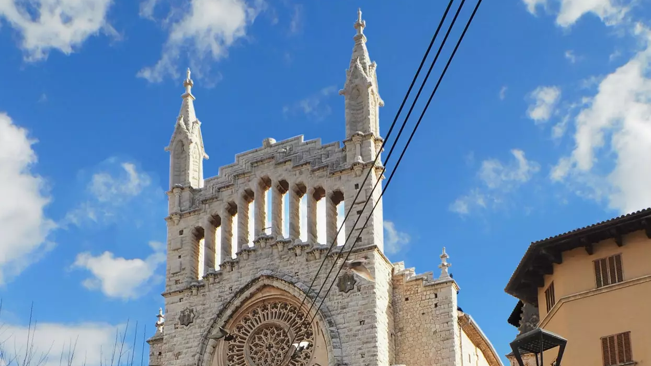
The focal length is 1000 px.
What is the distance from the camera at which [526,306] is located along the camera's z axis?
32.1m

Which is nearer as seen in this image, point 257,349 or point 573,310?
point 573,310

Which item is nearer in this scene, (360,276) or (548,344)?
(548,344)

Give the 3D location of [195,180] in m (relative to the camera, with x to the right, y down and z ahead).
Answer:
(-5.31, -0.10, 40.83)

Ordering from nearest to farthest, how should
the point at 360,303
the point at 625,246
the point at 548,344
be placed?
1. the point at 548,344
2. the point at 625,246
3. the point at 360,303

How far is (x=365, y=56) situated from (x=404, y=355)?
11.8 m

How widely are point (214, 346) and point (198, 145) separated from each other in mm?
9065

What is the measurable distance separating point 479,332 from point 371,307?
5.06m

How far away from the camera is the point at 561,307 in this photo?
89.1ft

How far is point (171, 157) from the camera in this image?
41.3 metres

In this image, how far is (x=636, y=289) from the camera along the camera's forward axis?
84.1 ft

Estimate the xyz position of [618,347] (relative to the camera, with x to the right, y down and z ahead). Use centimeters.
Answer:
(743, 416, 2528)

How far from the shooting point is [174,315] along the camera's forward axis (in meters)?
38.1

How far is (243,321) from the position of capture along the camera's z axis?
3689 centimetres

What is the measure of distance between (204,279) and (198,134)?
276 inches

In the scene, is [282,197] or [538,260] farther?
[282,197]

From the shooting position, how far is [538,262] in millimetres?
28313

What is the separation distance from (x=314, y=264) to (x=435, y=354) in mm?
5356

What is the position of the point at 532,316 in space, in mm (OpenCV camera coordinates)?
(6616, 4280, 31983)

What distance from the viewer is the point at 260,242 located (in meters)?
37.2

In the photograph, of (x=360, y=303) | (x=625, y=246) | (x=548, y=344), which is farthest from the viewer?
(x=360, y=303)

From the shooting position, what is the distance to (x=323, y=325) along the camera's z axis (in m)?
34.9

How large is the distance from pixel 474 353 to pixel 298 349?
7202 millimetres
